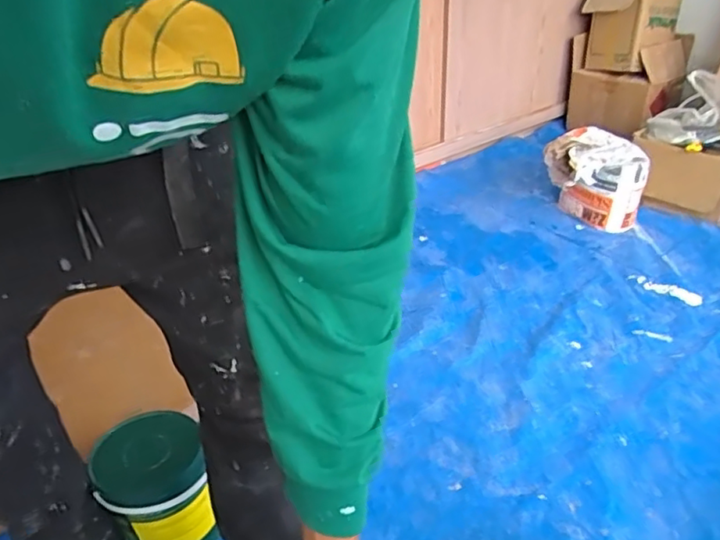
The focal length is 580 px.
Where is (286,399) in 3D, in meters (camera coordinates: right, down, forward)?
(-0.052, 0.094, 0.416)

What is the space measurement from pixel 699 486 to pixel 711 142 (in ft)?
3.896

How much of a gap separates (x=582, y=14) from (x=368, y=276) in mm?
2348

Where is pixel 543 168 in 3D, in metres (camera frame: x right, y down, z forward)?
(0.658, -0.354, 2.080)

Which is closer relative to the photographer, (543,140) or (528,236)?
(528,236)

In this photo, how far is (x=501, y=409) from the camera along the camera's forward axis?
1206 millimetres

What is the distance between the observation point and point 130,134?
0.302 meters

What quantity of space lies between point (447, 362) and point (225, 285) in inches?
33.47

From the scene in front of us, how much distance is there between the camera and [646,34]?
7.097ft

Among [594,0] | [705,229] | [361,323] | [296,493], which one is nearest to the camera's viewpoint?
[361,323]

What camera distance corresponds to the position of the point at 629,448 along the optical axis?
1132 millimetres

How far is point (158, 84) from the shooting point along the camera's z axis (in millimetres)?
280

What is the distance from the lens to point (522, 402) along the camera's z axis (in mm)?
1200

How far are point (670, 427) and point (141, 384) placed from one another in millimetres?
1100

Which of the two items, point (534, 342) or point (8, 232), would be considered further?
point (534, 342)

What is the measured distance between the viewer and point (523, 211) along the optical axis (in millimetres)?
2013

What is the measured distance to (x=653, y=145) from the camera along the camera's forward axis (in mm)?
1885

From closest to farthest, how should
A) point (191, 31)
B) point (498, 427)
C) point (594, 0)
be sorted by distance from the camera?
1. point (191, 31)
2. point (498, 427)
3. point (594, 0)

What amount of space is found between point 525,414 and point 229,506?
70.1 cm

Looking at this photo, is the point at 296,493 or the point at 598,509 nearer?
the point at 296,493

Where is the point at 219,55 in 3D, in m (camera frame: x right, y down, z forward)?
(-0.060, -0.092, 0.270)

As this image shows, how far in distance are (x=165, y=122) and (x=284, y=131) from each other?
0.057 metres

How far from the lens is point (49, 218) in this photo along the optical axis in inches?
21.38
